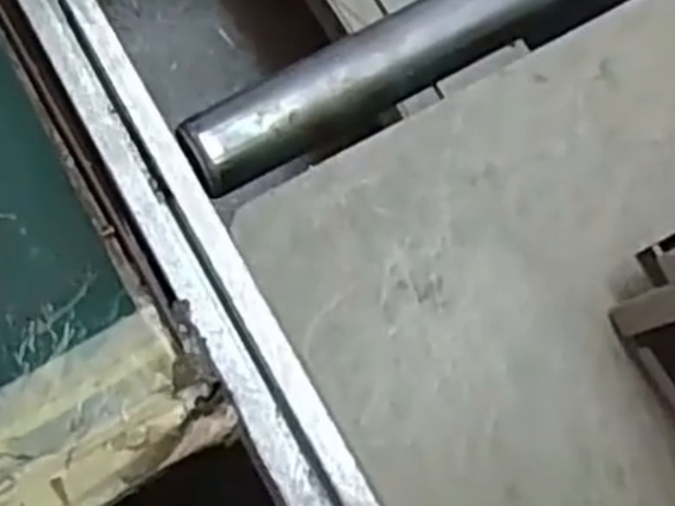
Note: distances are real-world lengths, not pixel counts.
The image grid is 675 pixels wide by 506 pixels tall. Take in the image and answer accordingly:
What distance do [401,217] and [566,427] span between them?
129 millimetres

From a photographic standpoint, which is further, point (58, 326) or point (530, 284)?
point (530, 284)

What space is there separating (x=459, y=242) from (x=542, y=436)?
4.02 inches

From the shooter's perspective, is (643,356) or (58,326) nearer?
(58,326)

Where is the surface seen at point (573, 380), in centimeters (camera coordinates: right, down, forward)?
(11.4, 6.1, 52.0)

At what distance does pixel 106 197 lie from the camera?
1.604ft

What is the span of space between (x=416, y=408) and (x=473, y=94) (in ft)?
0.561

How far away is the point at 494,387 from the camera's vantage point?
0.510 metres

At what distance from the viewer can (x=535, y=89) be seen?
1.808ft

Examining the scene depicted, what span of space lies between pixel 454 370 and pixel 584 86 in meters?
0.177

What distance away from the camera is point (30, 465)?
0.451 m

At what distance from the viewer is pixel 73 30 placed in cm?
52.6

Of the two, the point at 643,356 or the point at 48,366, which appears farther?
the point at 643,356

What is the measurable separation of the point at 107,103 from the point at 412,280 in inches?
7.49

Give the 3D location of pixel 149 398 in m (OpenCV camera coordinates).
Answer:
(-0.090, 0.070, 0.464)

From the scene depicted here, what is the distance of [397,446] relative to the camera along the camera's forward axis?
497mm

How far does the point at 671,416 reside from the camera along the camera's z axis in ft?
1.700

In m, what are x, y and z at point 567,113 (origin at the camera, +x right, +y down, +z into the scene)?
(0.124, -0.078, 0.553)

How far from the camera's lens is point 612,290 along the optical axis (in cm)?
53.3

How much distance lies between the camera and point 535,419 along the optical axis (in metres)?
0.513

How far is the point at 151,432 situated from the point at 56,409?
47 mm
